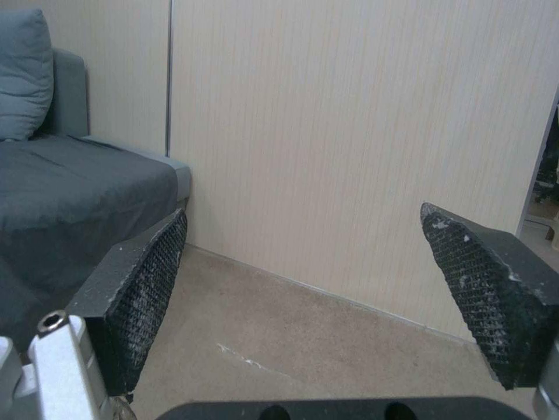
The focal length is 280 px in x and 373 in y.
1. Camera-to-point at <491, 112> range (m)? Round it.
0.82 m
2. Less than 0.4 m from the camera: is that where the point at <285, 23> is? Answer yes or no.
no
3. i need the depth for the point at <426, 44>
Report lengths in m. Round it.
0.84 m
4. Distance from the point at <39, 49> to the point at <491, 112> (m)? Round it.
1.57 m
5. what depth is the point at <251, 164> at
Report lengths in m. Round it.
1.09 m
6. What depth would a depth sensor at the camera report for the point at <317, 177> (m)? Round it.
1.02 m
